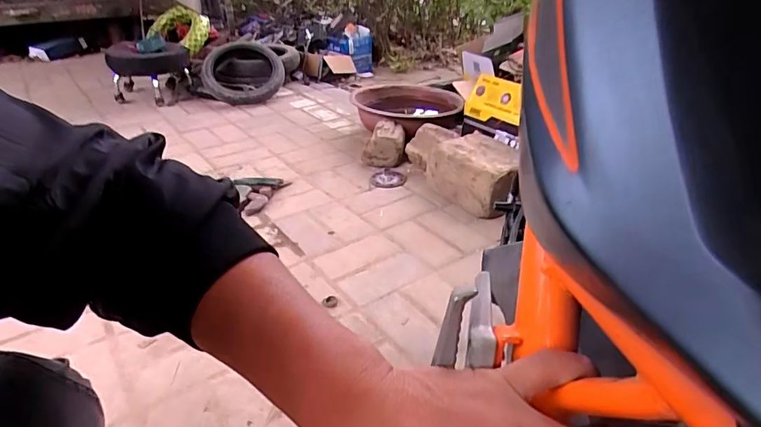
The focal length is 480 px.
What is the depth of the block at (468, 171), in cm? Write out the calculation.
Edges: (406, 144), (508, 193)
Physical size ≈ 31.7 cm
Apparent size = √((508 − 406)² + (193 − 144)²) = 113 px
Depth = focal length × physical size / apparent size = 480 × 31.7 / 113 = 134.7 cm
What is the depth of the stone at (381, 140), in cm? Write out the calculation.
Edges: (383, 118), (383, 167)
Physical size ≈ 15.5 cm
Apparent size = 167 − 118 = 49 px
Depth = focal length × physical size / apparent size = 480 × 15.5 / 49 = 151.8 cm
